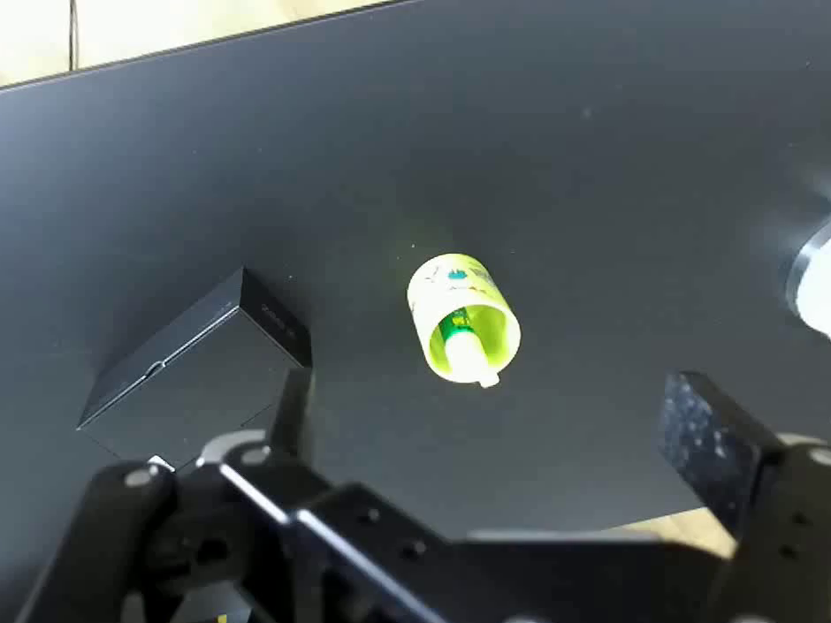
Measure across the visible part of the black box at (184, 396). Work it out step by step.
Real size ≈ 21.0 cm
Endpoints: (113, 451), (292, 315)
Apparent size = √((292 − 113)² + (451 − 315)²) = 225 px
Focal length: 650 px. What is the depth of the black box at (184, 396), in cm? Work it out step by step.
Distance from the camera = focal length × real size ÷ apparent size = 650 × 21.0 ÷ 225 = 60.7 cm
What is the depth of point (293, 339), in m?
0.606
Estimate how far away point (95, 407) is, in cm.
60.4
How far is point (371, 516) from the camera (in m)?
0.092
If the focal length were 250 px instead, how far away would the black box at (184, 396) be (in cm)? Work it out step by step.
Distance from the camera = focal length × real size ÷ apparent size = 250 × 21.0 ÷ 225 = 23.3 cm
